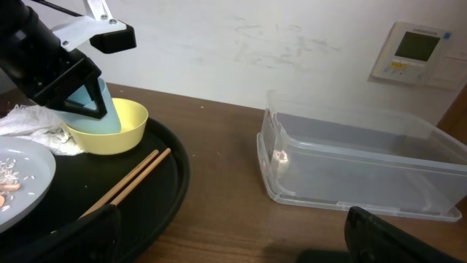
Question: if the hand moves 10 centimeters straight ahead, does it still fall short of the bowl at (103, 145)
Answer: Yes

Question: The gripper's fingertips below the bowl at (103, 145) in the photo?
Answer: Yes.

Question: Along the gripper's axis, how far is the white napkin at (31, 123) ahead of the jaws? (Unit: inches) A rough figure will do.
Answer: It's 9 inches.

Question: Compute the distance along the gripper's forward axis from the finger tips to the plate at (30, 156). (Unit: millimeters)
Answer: 201 millimeters in the pointing direction.

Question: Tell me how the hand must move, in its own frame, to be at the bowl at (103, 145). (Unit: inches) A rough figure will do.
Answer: Move 7 inches left, 3 inches down and 9 inches forward.

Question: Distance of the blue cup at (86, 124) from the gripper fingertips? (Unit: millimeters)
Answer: I'd put it at 306 millimeters.

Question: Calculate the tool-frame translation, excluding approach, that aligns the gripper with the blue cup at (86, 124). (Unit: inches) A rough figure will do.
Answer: Shift 8 inches left and 2 inches down.

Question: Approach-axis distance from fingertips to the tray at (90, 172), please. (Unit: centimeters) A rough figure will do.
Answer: I'd say 20 centimeters.

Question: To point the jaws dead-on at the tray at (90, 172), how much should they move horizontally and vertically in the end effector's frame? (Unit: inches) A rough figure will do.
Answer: Aligning the claw with the tray at (90, 172) in the gripper's own frame takes 8 inches left and 5 inches down.

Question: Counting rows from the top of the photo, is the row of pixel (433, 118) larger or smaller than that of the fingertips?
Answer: The row number is smaller for pixel (433, 118).

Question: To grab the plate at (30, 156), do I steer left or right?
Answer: left

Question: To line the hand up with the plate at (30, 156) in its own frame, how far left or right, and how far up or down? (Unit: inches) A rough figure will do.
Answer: You'd move 11 inches left and 4 inches down.

